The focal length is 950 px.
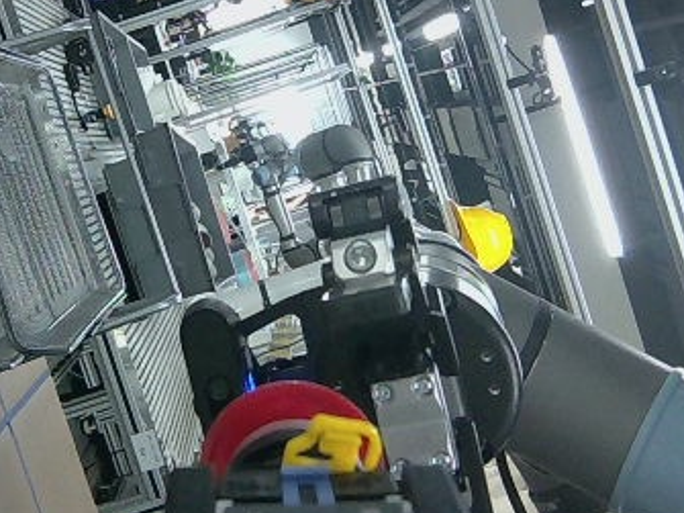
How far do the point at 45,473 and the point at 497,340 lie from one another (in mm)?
1024

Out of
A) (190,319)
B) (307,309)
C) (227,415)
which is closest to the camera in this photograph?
(227,415)

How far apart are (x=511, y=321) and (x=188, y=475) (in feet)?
1.098

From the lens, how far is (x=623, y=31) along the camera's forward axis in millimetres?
1384

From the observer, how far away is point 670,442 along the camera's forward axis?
1.483 ft

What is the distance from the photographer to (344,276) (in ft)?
0.866

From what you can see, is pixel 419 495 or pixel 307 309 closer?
pixel 419 495

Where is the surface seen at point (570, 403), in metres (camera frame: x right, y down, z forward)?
(0.102, 0.066, 0.451)

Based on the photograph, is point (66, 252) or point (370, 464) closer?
point (370, 464)

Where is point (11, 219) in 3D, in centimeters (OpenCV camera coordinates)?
(-29.3, -3.2, 81.6)

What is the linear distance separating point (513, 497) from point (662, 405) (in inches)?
4.50

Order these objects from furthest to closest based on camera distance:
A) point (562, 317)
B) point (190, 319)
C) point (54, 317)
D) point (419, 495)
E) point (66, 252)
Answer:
point (66, 252) → point (54, 317) → point (562, 317) → point (190, 319) → point (419, 495)

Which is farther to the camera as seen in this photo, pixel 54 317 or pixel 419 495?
pixel 54 317

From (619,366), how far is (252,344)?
0.612 feet

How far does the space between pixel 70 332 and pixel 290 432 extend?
68.3 cm

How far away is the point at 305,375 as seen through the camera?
12.50 inches

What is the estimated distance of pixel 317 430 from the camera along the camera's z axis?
0.168 metres

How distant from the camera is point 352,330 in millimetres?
275

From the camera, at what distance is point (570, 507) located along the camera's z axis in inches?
21.76

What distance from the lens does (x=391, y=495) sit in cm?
13.8

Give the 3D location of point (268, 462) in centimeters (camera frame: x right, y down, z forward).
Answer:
(-1.4, 3.8, 17.7)

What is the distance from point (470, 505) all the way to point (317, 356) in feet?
0.195

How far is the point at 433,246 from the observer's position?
355 mm
